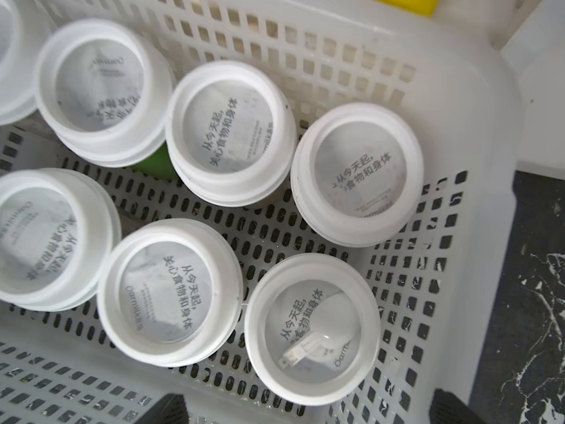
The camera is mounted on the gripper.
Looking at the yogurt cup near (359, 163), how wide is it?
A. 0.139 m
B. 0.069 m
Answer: B. 0.069 m
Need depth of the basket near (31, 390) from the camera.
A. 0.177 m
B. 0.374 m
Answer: A. 0.177 m
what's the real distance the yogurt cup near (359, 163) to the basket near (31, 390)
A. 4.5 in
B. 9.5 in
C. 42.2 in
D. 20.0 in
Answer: B. 9.5 in
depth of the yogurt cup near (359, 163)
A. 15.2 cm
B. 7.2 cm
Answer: A. 15.2 cm
